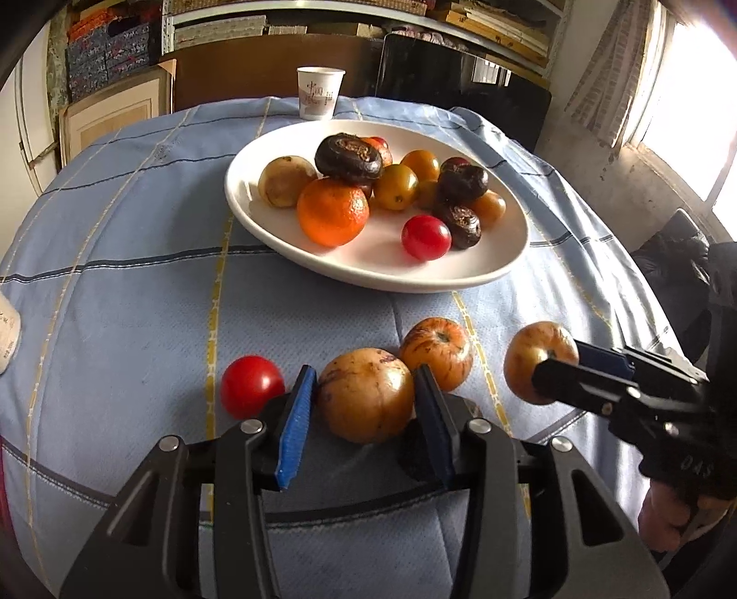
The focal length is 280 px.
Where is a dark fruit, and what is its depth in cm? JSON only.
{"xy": [417, 455], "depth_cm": 11.4}
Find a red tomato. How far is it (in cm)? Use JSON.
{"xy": [251, 384], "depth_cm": 10.7}
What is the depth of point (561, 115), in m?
1.017
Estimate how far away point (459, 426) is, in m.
0.079
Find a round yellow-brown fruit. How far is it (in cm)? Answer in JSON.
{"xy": [365, 401], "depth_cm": 10.3}
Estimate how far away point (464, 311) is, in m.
0.184
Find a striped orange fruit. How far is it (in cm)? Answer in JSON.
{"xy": [435, 352], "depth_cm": 12.8}
